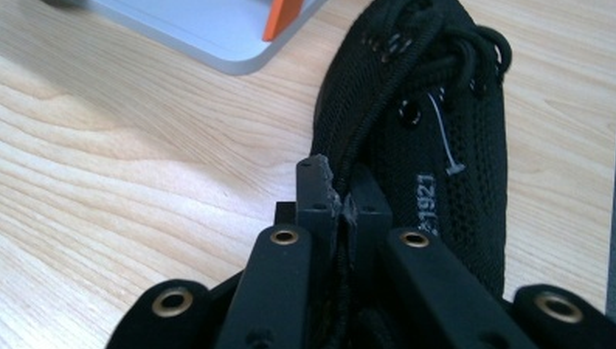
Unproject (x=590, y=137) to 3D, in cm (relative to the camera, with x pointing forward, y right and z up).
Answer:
(21.8, 18.1, 2.4)

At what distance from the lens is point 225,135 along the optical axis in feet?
0.669

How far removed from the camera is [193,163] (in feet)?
0.635

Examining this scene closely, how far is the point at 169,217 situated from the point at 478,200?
14.5 cm

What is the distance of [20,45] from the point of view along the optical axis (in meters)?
0.235

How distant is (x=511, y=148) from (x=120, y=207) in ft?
0.760

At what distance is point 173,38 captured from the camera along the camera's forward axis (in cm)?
23.2

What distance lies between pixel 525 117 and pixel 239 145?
7.38 inches

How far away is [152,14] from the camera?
0.244 meters

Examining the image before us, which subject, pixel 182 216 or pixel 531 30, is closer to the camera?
pixel 182 216

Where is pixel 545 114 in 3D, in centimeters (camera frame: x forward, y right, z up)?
(22.7, 15.9, 4.1)

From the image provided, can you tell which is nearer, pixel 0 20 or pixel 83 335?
pixel 83 335

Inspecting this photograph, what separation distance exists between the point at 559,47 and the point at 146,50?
1.019ft

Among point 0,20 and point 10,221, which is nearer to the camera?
point 10,221

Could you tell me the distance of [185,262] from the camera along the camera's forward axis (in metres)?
0.165

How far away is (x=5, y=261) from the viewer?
16.1 cm

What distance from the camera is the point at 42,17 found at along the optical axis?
0.251 meters

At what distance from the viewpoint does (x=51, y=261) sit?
16.2 centimetres

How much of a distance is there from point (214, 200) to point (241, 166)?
0.082 feet

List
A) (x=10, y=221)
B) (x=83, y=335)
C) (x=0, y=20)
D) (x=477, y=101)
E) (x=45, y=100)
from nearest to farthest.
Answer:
(x=477, y=101) < (x=83, y=335) < (x=10, y=221) < (x=45, y=100) < (x=0, y=20)

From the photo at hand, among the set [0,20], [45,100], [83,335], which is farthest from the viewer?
[0,20]

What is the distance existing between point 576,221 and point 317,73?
0.178 meters

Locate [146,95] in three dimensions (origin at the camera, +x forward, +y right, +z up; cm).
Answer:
(21.7, -10.5, 5.2)
